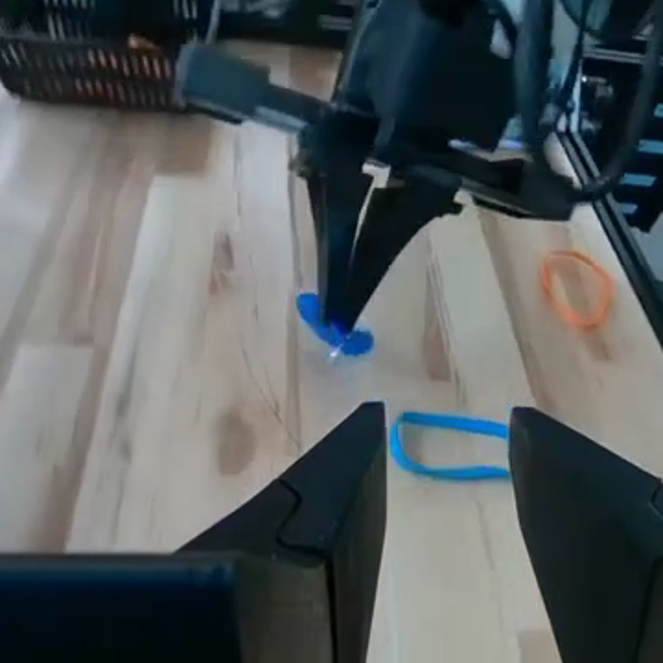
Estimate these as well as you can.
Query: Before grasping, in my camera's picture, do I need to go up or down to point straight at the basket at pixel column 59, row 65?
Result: Up.
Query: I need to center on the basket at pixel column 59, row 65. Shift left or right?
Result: Left.
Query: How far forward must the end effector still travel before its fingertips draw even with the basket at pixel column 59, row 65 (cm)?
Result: 34.6cm.
